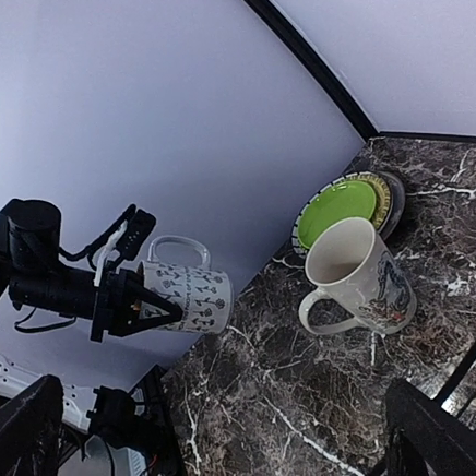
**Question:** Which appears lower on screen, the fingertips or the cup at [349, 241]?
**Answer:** The fingertips

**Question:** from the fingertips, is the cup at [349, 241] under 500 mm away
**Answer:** Yes

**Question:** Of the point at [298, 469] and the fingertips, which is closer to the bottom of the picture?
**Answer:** The point at [298, 469]

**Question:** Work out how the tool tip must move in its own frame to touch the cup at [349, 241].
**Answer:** 152 mm right; 129 mm down; 315 mm forward

